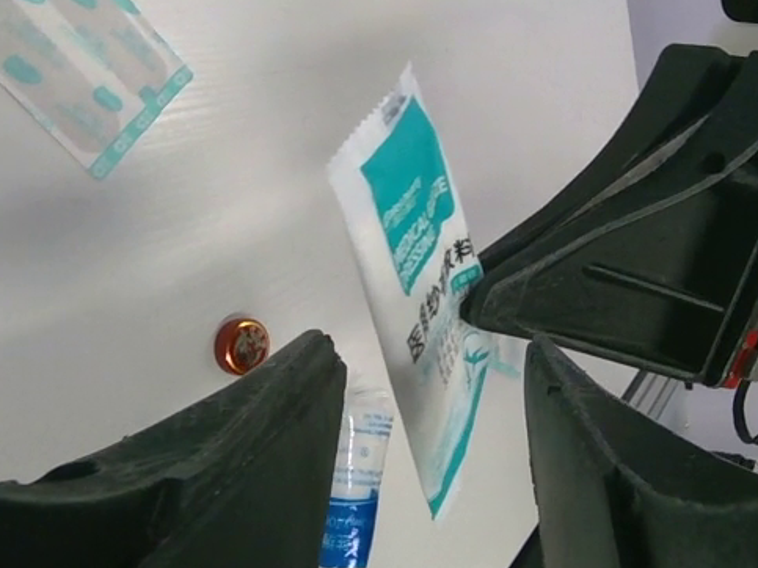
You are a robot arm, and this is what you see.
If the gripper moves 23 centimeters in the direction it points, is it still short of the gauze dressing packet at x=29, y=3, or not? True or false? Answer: false
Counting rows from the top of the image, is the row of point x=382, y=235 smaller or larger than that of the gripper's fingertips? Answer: smaller
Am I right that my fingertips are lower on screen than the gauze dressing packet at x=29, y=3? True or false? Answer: true
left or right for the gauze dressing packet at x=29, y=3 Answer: left
